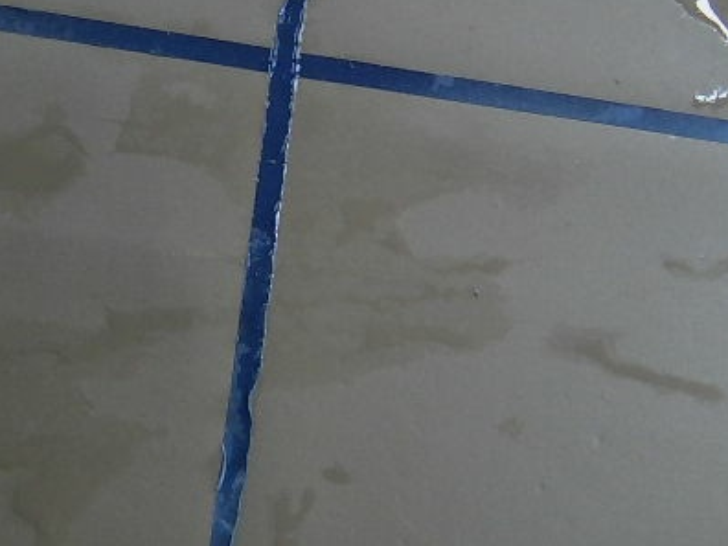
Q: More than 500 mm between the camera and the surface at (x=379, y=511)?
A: Nope
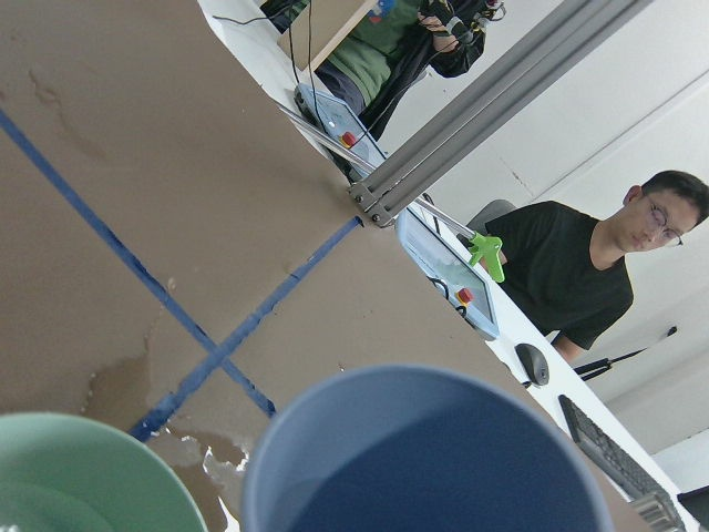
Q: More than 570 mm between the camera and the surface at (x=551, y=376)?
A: Yep
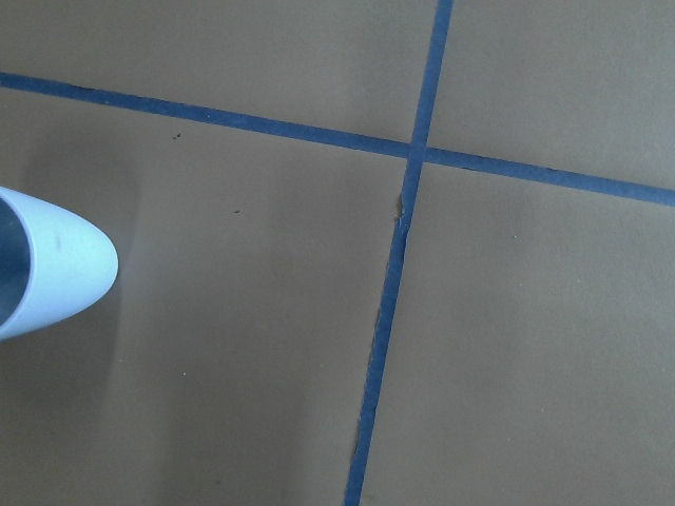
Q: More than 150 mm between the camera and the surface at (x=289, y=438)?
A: Yep
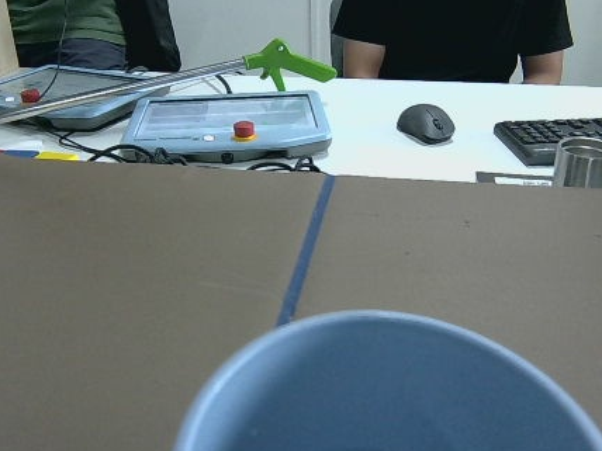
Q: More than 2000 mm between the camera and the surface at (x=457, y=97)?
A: Nope
